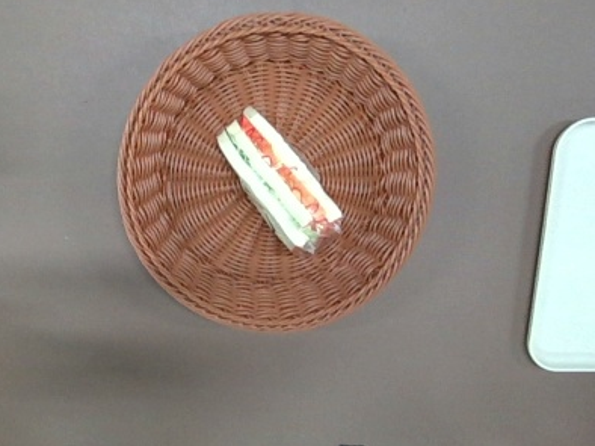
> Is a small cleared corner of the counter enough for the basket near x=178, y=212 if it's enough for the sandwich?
no
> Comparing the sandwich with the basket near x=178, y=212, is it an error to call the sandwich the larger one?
yes
